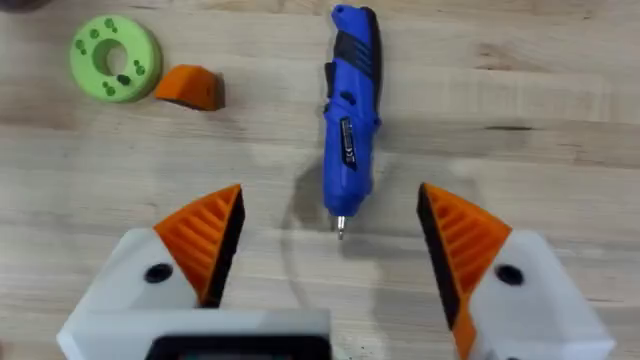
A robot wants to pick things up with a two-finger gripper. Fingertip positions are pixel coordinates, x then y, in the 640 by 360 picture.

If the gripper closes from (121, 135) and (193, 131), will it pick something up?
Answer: No

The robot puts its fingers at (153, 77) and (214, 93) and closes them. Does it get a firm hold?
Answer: Yes

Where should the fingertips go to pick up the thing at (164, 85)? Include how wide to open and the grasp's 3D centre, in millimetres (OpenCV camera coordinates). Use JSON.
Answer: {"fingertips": [[163, 112], [199, 60]], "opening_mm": 58, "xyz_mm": [-130, -80, 333]}

